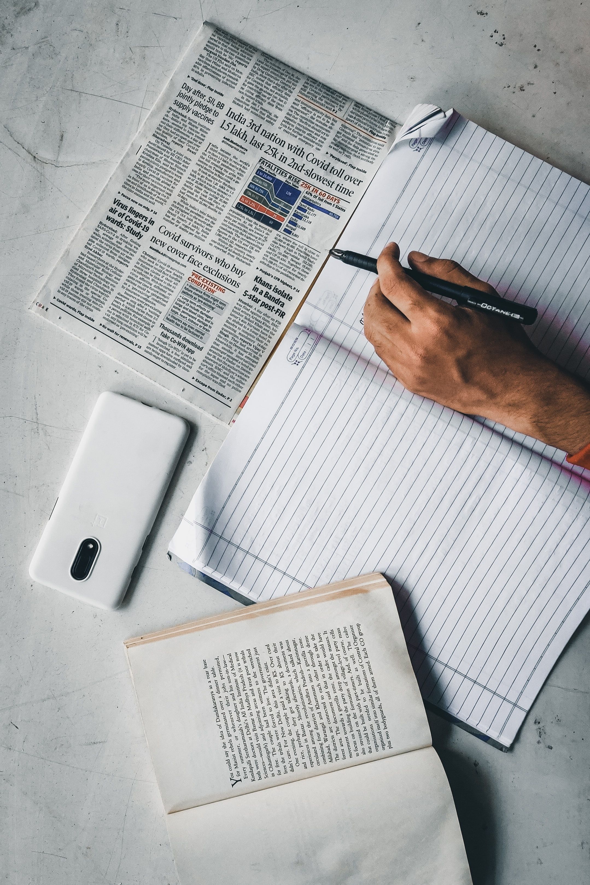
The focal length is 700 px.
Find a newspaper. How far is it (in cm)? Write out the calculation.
Location: (215, 222)
Opposite edges: (126, 364), (307, 77)
Size in the image = sqrt((307 - 126)^2 + (364 - 77)^2) = 339 px
Real size ≈ 26.7 cm
Distance = focal length * real size / size in the image = 700 * 26.7 / 339 = 55.1 cm
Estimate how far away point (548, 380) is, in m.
0.502
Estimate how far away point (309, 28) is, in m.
0.560
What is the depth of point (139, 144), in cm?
55.7
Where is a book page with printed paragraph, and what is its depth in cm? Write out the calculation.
Location: (276, 694)
Opposite edges: (146, 728), (406, 657)
Size in the image = sqrt((406 - 146)^2 + (728 - 657)^2) = 270 px
Real size ≈ 19.9 cm
Distance = focal length * real size / size in the image = 700 * 19.9 / 270 = 51.6 cm
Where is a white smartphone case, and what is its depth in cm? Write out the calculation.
Location: (109, 499)
Opposite edges: (70, 595), (148, 405)
Size in the image = sqrt((148 - 70)^2 + (595 - 405)^2) = 205 px
Real size ≈ 15.7 cm
Distance = focal length * real size / size in the image = 700 * 15.7 / 205 = 53.6 cm
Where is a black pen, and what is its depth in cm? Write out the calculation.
Location: (448, 289)
Opposite edges: (329, 250), (535, 318)
Size in the image = sqrt((535 - 329)^2 + (318 - 250)^2) = 217 px
Real size ≈ 14.9 cm
Distance = focal length * real size / size in the image = 700 * 14.9 / 217 = 48.1 cm
